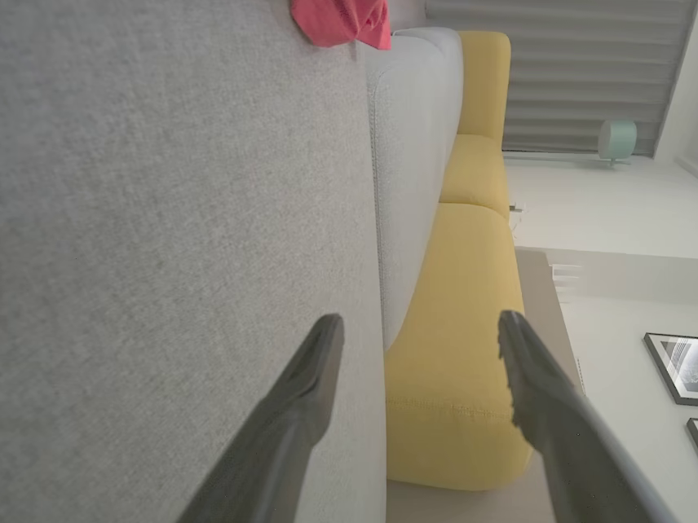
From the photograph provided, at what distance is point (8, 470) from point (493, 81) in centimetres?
297.9

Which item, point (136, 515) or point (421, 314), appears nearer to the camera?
point (136, 515)

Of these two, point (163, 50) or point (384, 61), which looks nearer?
point (163, 50)

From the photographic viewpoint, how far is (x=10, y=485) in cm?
11.2

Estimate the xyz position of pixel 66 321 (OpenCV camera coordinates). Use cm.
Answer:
(-7.8, 1.7, 12.2)

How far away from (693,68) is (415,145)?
3.58 meters

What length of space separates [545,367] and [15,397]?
13.2 cm

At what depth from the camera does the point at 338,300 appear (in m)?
0.31

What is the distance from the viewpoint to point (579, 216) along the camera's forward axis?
2.23 meters

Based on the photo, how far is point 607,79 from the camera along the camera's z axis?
309.4 cm

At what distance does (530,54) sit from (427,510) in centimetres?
352.6

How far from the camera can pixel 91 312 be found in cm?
12.8

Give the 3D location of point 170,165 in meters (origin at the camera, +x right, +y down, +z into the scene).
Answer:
(-0.060, -0.033, 0.150)

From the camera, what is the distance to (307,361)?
0.296 feet

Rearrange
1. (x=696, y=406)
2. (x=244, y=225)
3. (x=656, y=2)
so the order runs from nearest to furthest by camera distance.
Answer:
(x=244, y=225) → (x=696, y=406) → (x=656, y=2)

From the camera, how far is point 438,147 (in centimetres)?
114.3

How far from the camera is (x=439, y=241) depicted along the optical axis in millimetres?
1371

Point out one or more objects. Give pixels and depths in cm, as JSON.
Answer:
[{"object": "garment", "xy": [339, 13], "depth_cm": 22.4}]
